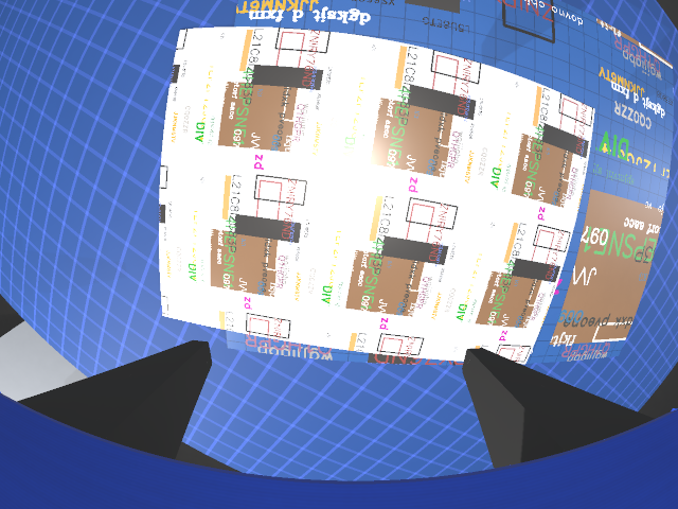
* **axial distance tip to the sheet of paper at 363,193:** 109 millimetres
* **the sheet of paper at 363,193 left-right relation to gripper:** Right
* **pixel 673,249 left or right of hand:** Right
